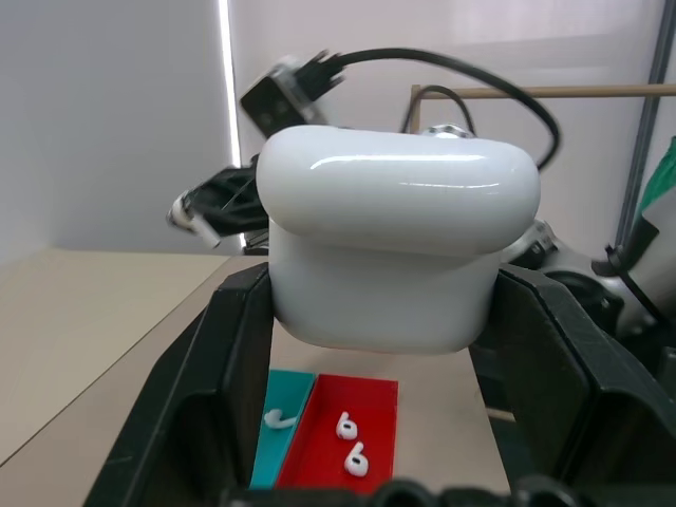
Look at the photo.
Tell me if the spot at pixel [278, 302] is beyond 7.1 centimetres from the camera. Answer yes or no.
Yes.

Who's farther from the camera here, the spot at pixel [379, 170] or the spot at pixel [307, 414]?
The spot at pixel [307, 414].

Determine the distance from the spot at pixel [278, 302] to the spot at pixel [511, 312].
Approximately 5.1 centimetres.

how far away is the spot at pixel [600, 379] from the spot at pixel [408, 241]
Approximately 3.7 centimetres.

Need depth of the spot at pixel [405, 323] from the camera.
Approximately 9.1 centimetres.

